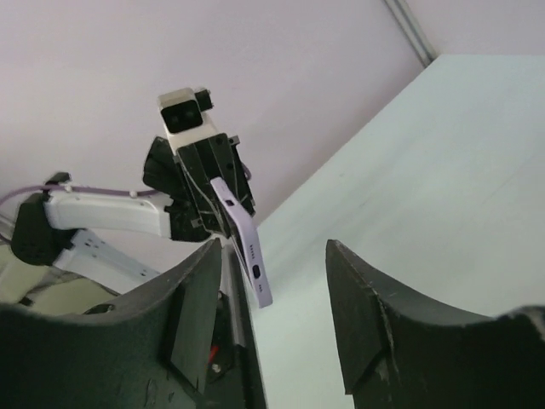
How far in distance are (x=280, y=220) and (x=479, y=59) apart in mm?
546

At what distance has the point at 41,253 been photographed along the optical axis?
1.643 ft

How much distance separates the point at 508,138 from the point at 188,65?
63.9cm

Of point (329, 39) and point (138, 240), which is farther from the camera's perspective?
point (138, 240)

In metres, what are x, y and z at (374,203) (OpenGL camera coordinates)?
(0.181, 0.006, -0.617)

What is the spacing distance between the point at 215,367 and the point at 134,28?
70.5 cm

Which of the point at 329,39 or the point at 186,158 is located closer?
the point at 186,158

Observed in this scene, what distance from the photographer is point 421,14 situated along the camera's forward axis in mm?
730

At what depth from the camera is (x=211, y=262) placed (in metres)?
0.122

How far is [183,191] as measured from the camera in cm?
46.6

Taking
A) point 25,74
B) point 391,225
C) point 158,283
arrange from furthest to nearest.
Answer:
point 25,74
point 391,225
point 158,283

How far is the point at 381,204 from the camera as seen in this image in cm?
60.1

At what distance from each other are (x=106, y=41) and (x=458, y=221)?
0.754m

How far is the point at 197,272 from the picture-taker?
0.335ft

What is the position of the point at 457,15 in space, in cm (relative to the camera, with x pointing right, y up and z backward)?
(35.2, 37.0, -63.8)

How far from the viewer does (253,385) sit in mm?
546

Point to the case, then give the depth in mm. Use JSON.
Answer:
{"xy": [243, 239], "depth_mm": 223}

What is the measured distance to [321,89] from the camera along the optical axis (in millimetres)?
821
